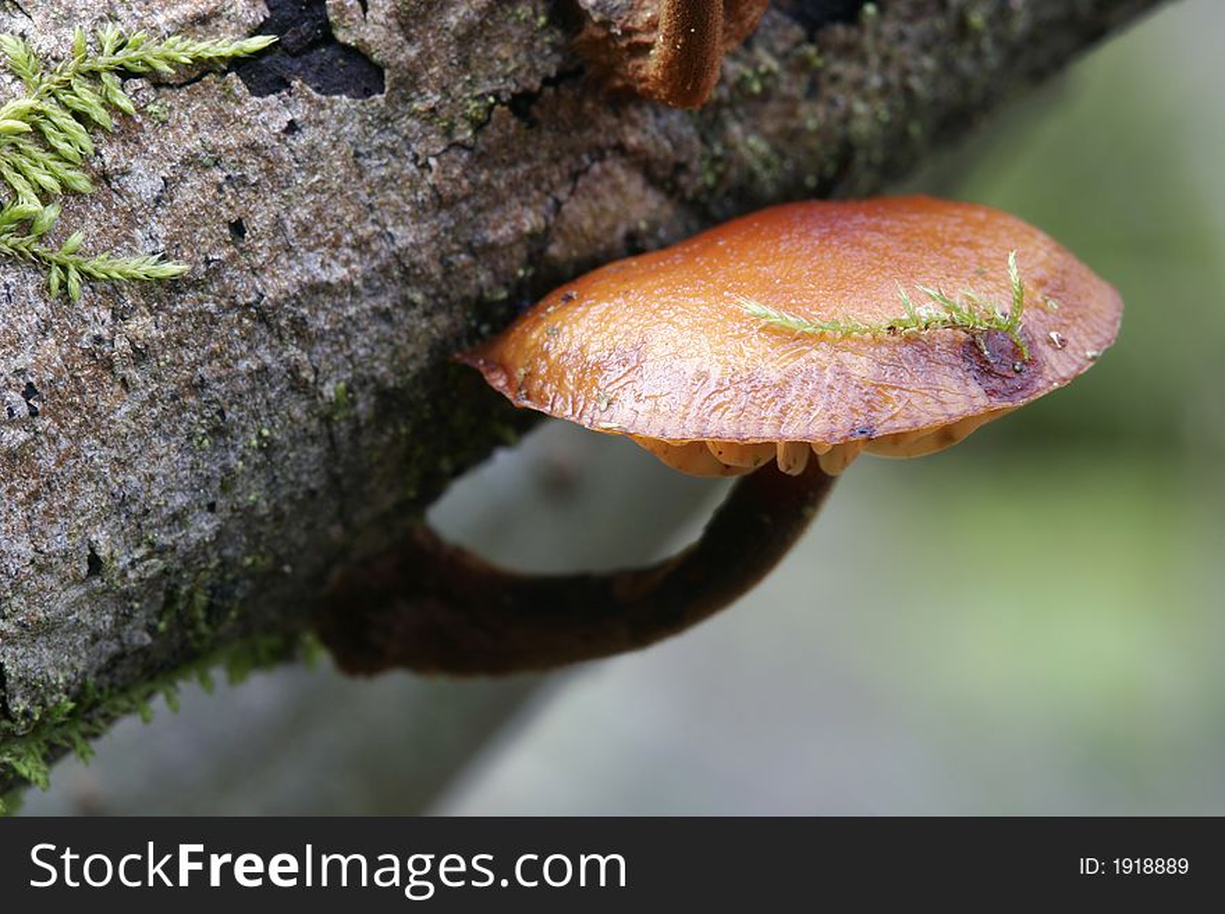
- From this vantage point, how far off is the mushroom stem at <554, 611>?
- Roughly 8.6 cm.
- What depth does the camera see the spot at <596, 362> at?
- That's 7.1 cm.
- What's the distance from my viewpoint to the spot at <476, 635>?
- About 8.8 cm.
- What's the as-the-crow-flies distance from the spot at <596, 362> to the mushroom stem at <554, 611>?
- Roughly 2.0 cm in a straight line.
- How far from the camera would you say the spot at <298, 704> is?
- About 10.9 cm.
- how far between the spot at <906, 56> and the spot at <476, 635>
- Best guess: 3.8 cm.
